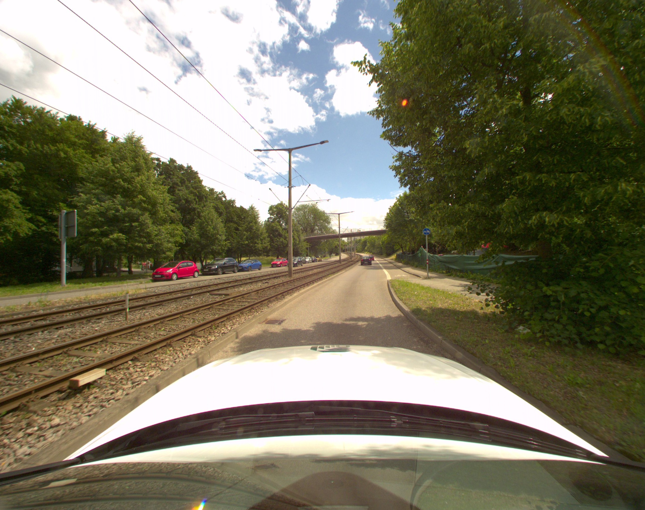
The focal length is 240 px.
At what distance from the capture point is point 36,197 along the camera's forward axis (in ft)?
58.2

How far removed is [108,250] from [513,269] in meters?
22.4

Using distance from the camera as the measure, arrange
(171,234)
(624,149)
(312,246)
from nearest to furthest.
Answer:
1. (624,149)
2. (171,234)
3. (312,246)

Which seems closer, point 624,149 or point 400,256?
point 624,149

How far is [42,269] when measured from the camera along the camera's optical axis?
23.0 metres

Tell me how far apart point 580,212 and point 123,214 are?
73.5 ft

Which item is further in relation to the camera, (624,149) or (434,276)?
(434,276)

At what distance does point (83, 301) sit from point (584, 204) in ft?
43.6

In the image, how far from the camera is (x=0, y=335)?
196 inches

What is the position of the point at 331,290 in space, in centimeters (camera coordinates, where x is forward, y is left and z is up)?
(1071, -21, -160)

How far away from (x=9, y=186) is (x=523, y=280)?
106 ft

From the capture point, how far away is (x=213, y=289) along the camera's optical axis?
11.6 metres

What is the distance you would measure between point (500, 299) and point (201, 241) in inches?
1116

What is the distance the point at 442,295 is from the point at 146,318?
8.52 metres

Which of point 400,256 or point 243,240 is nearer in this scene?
point 243,240

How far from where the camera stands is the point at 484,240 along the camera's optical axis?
3.93 m

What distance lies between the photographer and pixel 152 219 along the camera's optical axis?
61.6 ft

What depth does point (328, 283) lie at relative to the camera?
13.3 metres

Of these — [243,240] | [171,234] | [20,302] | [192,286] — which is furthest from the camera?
[243,240]

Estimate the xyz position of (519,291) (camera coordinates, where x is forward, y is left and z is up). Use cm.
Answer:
(363, -291, -57)

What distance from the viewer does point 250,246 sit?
36.0 m

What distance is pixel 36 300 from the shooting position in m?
9.07

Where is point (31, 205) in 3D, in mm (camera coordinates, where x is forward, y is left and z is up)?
(18877, 23134, 3728)
